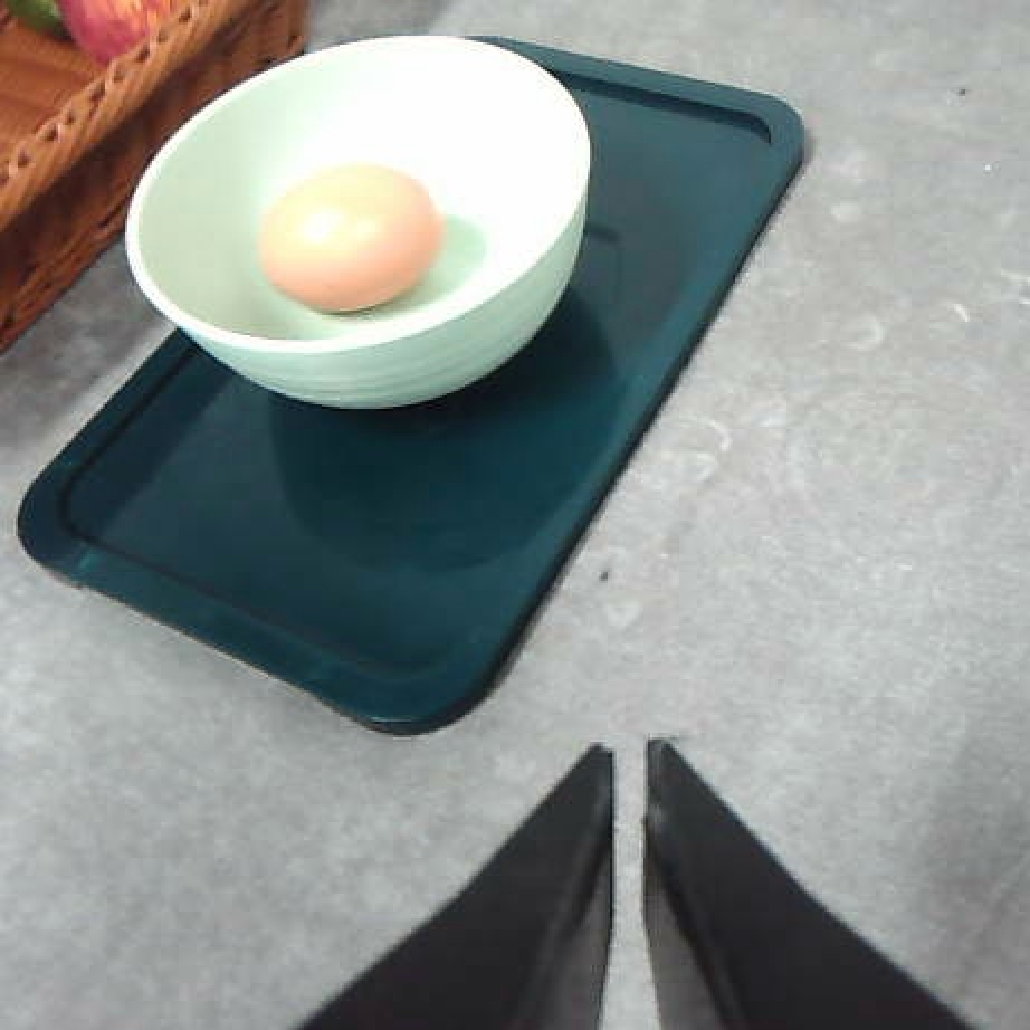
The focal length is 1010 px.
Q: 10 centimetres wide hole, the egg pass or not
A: yes
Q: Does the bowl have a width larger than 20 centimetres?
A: no
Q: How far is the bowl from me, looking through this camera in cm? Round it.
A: roughly 33 centimetres
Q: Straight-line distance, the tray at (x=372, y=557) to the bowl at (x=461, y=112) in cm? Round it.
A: roughly 15 centimetres
